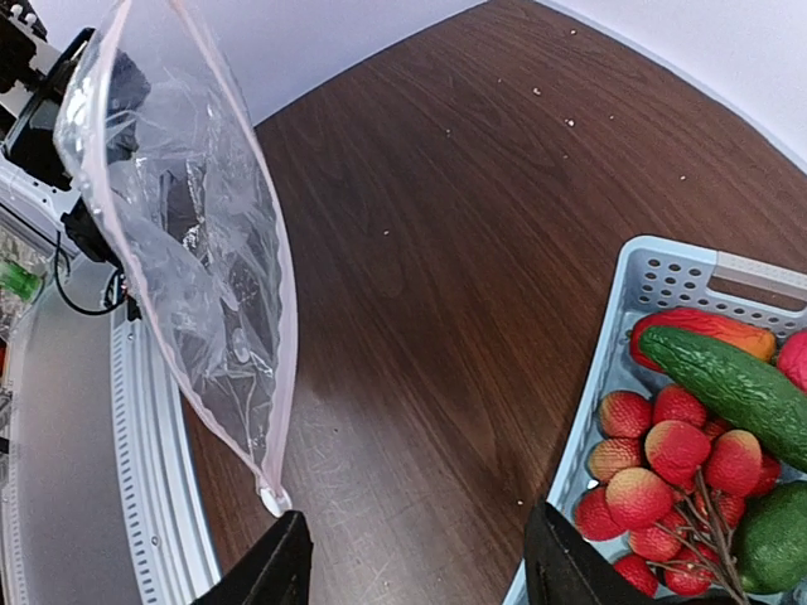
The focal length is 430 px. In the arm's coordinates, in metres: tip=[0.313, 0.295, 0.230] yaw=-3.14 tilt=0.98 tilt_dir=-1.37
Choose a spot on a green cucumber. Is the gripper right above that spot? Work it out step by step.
Green cucumber: at (738, 385)
Spot straight below the gripper: (506, 525)
Error right in the image ≈ 0.153 m
Error up in the image ≈ 0.055 m
Image right, in the arm's axes = (cos(yaw), sin(yaw)) = (cos(-3.14), sin(-3.14)) = (-1.000, -0.002)
Image up, in the arm's axes = (-sin(yaw), cos(yaw)) = (0.002, -1.000)
Move = error right × image right + error up × image up = 0.153 × (-1.000, -0.002) + 0.055 × (0.002, -1.000) = (-0.153, -0.055) m
Target = tip + move = (0.313, 0.295) + (-0.153, -0.055) = (0.160, 0.240) m
Length of the move = √((-0.153)² + (-0.055)²) = 0.163 m
Lined up (within 0.02 m)? 0.163 ≥ 0.02, so no
